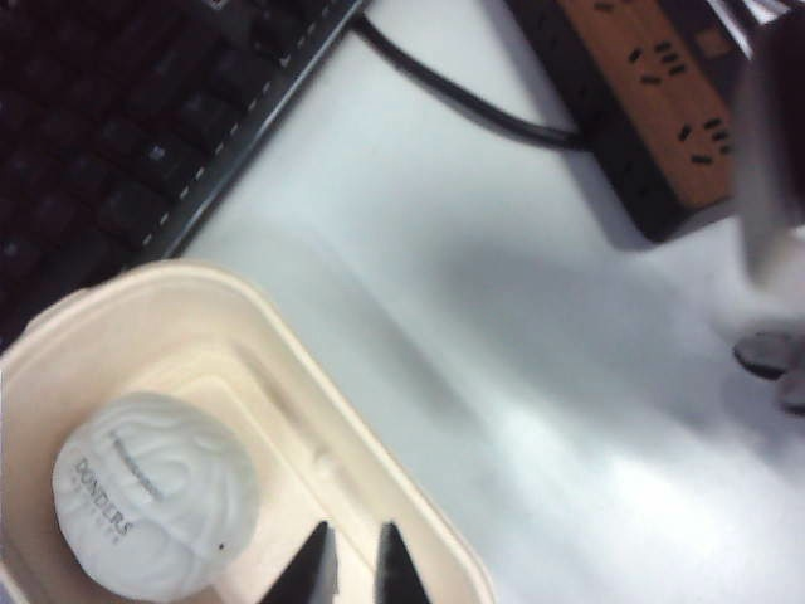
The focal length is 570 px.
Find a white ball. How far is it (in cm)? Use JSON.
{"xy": [154, 508], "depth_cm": 17.6}
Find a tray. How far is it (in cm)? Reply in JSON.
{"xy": [415, 530], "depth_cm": 19.7}
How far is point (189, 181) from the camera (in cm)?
22.8
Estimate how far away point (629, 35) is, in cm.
25.4
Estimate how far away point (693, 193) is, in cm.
23.2
